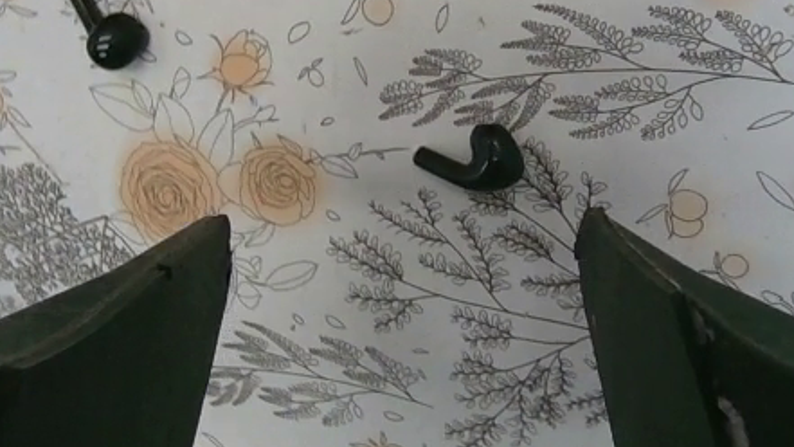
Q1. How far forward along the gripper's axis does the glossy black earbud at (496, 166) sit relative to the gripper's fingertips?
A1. 38 mm.

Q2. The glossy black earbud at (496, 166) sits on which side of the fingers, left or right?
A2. Right.

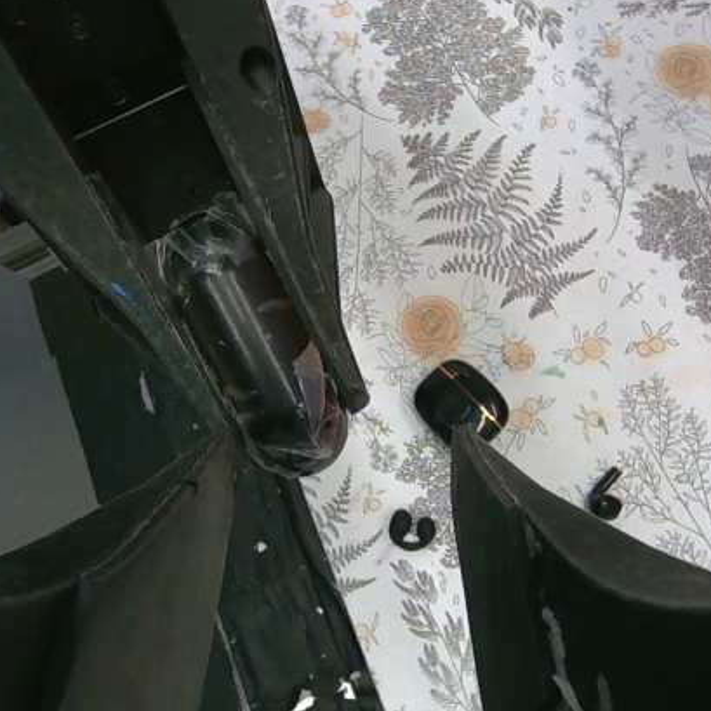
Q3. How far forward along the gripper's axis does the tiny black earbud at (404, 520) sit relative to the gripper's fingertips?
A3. 105 mm.

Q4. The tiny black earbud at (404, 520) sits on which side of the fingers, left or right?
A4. Right.

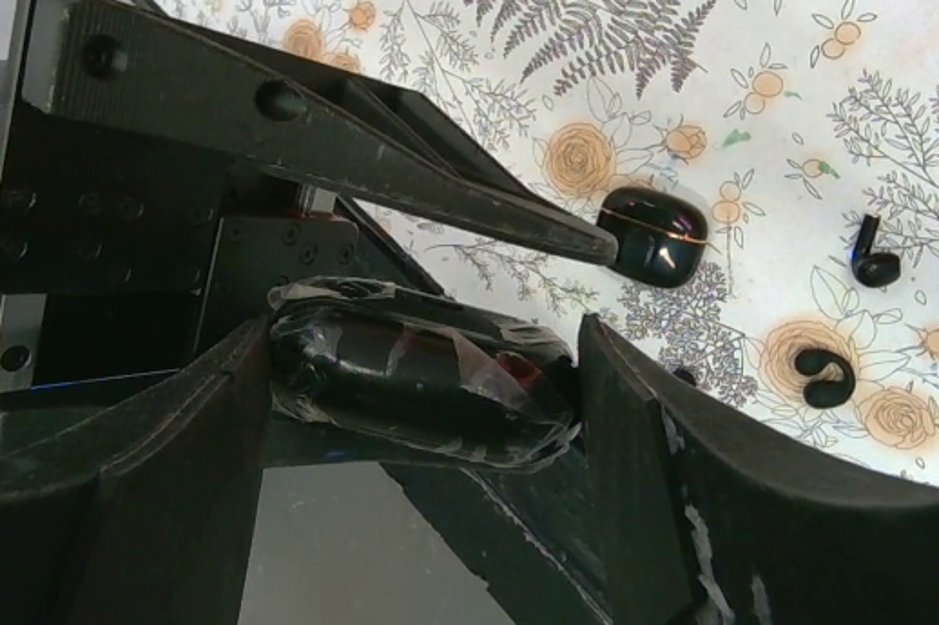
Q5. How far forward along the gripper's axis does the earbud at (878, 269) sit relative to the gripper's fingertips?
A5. 102 mm.

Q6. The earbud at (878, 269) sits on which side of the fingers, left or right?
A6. Right.

